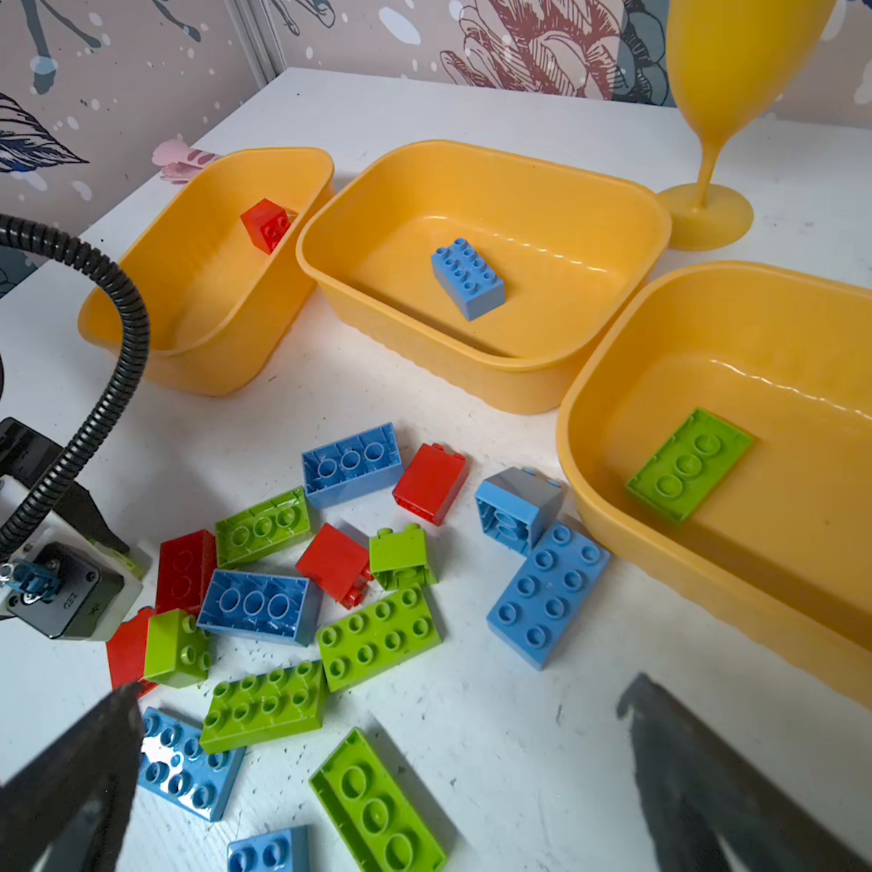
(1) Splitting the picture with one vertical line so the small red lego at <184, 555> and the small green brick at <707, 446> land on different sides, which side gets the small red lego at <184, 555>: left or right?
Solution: left
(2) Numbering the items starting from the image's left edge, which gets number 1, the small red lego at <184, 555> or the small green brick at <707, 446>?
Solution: the small red lego
